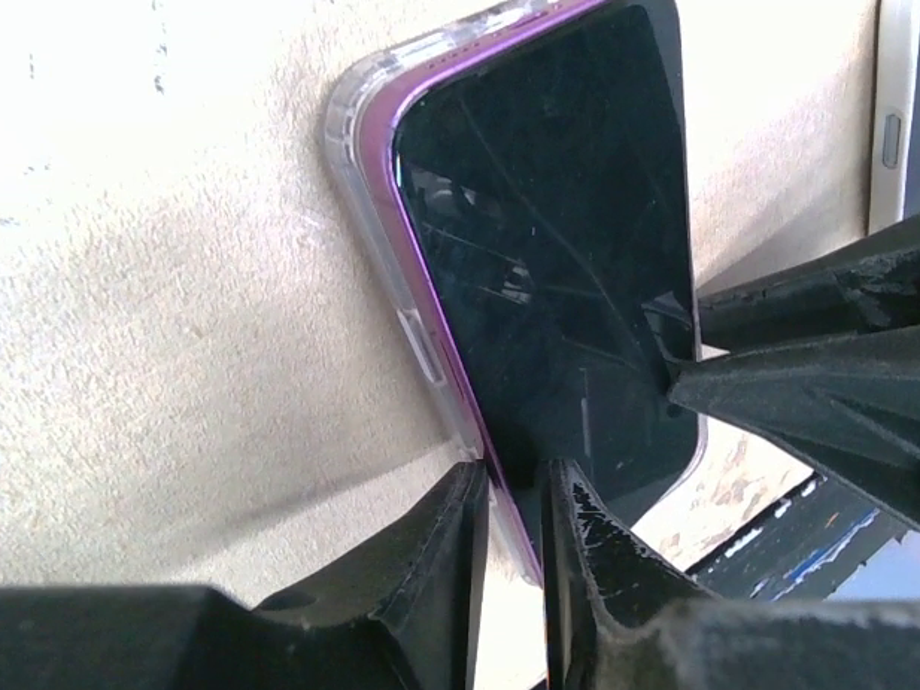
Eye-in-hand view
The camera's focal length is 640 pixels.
The gripper's remaining advance to be level with the phone at x=503, y=137 is 21 mm.
